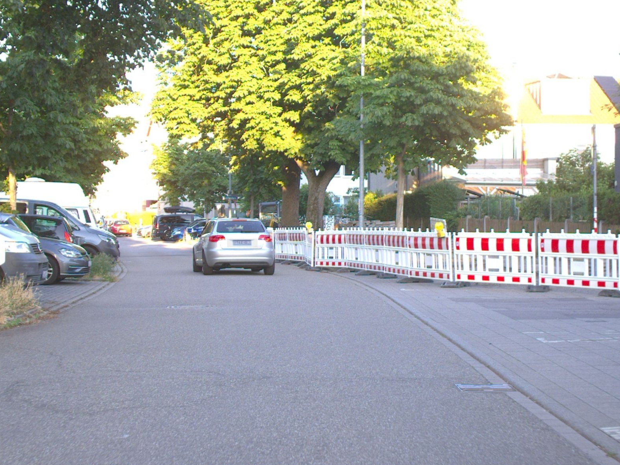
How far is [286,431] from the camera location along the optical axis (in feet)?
30.5

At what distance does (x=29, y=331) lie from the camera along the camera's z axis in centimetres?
1787

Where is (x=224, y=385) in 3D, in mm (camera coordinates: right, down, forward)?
(-742, 1322, 11789)

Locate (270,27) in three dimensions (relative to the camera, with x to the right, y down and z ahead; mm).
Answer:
(-1495, -7786, 51696)

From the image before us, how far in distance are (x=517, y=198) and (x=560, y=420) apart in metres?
41.0

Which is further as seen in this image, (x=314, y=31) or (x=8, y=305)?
(x=314, y=31)

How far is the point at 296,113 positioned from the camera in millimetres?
53275

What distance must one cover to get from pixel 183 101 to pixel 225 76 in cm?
203

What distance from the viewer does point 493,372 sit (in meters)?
13.4

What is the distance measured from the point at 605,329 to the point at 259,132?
35441mm

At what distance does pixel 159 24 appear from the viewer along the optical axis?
20.9 meters

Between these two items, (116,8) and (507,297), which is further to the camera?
(507,297)

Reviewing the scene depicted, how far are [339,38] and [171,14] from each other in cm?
2815

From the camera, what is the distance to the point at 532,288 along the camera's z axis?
2734 cm

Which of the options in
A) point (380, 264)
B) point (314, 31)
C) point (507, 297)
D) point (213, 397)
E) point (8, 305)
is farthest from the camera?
point (314, 31)

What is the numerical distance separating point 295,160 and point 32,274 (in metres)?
34.8

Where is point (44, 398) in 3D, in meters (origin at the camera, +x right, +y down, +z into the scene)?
(-2.15, 1.33, 10.94)

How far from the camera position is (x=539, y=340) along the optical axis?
16353mm

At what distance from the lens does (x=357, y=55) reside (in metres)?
47.5

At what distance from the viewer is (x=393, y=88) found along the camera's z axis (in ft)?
132

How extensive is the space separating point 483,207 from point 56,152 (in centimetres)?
2254

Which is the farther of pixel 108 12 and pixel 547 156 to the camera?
pixel 547 156

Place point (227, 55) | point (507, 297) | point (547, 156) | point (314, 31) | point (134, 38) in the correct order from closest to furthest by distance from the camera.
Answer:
point (134, 38) → point (507, 297) → point (314, 31) → point (227, 55) → point (547, 156)
